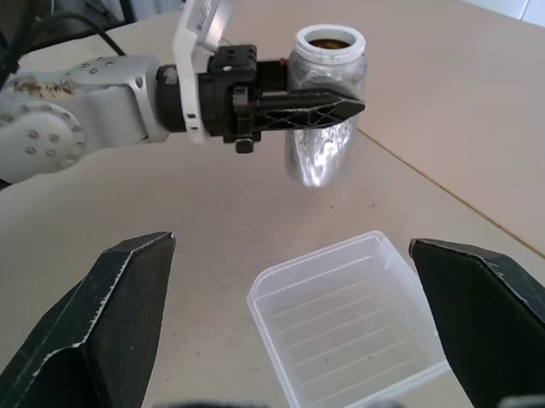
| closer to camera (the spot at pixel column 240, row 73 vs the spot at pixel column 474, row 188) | The spot at pixel column 240, row 73 |
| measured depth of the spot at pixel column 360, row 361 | 25.7 centimeters |
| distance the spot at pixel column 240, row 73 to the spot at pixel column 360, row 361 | 20.1 centimeters |
